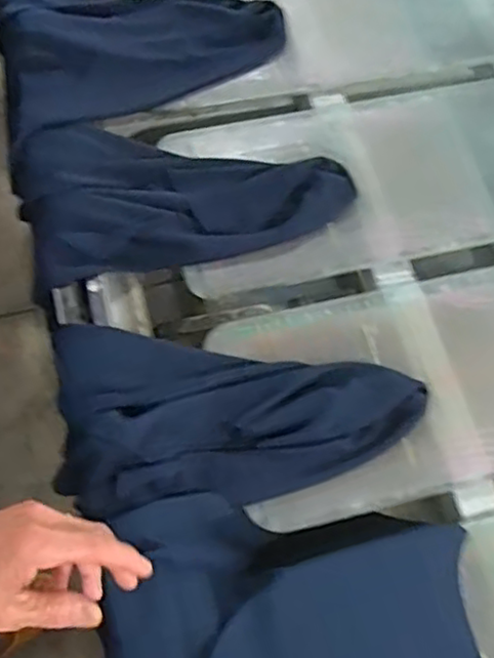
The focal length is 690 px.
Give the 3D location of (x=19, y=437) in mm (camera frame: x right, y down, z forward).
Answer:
(-457, 218, 1368)

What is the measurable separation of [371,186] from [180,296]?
2.783 ft

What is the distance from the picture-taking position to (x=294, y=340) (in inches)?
25.67

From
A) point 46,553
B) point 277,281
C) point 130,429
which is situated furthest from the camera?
point 277,281

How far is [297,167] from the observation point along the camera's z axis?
27.65 inches

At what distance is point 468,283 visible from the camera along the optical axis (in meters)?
0.683

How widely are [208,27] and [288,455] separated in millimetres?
509

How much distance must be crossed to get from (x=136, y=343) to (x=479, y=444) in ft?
1.041

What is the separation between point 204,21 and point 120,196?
280 mm

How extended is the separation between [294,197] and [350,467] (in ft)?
0.897

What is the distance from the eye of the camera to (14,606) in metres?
0.428

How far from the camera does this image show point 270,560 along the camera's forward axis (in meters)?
0.602

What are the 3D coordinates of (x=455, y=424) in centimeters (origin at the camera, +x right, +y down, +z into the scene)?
(18.6, 8.6, 61.9)

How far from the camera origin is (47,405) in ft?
4.587

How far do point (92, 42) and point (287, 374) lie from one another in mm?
434

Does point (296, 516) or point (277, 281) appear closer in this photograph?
point (296, 516)

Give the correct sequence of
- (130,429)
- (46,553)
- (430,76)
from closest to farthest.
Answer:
(46,553) < (130,429) < (430,76)

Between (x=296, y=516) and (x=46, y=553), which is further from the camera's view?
(x=296, y=516)

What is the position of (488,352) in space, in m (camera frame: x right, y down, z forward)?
(0.221, 0.021, 0.639)

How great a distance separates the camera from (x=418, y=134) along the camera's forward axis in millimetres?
763

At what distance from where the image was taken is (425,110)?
78.0 cm

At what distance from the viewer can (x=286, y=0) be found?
2.757ft

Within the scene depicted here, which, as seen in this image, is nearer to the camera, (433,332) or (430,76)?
(433,332)
